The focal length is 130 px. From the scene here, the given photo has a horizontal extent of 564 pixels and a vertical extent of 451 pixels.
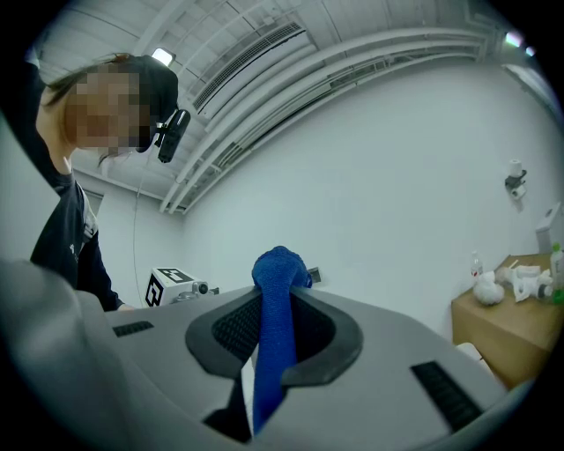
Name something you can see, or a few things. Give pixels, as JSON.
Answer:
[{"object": "cloth", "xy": [274, 335]}]

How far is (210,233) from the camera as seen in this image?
1.683m

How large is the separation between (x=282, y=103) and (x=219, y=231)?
162.3cm

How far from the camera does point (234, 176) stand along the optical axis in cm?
167.2

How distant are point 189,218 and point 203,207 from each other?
1.933 feet

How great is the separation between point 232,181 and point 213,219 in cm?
58.6

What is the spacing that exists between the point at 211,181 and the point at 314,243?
1.797 m

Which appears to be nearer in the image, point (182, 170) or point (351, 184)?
point (351, 184)

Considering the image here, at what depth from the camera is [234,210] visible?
148.6 centimetres

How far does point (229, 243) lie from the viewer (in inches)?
55.31

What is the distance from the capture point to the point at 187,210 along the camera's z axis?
7.556ft

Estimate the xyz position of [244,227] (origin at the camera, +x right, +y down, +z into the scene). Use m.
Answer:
(-0.359, 0.055, 1.328)

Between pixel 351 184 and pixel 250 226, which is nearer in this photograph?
pixel 351 184

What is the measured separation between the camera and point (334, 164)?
0.953 m

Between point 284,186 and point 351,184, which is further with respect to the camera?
point 284,186

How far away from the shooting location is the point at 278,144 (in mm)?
1362

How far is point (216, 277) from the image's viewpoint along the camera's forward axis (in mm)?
1417

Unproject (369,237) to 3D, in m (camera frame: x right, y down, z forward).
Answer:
(0.548, 0.092, 0.718)
